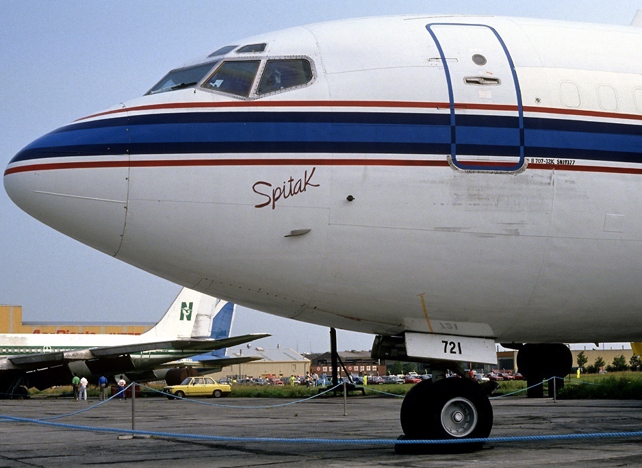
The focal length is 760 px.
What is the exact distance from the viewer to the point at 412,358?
30.0 ft

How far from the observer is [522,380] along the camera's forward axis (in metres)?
64.1

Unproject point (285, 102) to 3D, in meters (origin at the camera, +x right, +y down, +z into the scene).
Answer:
(-0.39, -1.47, 8.48)

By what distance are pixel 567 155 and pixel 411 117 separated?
1809 millimetres

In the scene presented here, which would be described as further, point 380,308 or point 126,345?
point 126,345

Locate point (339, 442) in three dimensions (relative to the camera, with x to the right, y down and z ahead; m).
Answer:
(0.20, 2.25, 8.18)

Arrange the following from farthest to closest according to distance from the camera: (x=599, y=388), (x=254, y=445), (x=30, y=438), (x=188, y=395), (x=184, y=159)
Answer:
(x=188, y=395) > (x=599, y=388) > (x=30, y=438) > (x=254, y=445) > (x=184, y=159)

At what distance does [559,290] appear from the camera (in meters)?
8.72

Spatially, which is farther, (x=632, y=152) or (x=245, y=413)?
(x=245, y=413)

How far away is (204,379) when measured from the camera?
4559 cm

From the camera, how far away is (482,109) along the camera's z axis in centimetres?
851

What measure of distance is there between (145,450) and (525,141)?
6.99 metres

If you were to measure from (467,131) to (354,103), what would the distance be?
1295 millimetres

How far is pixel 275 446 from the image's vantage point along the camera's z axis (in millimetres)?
11281

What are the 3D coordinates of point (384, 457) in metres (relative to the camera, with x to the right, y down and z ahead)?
(0.76, 2.70, 9.15)

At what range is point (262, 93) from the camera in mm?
8585

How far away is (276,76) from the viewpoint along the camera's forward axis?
8.70 meters

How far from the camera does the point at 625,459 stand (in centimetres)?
865

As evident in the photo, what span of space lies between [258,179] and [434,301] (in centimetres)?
244

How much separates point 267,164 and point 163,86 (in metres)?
1.84

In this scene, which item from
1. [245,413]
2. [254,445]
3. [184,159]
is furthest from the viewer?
[245,413]

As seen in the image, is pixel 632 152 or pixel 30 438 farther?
pixel 30 438

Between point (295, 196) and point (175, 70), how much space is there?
7.94ft
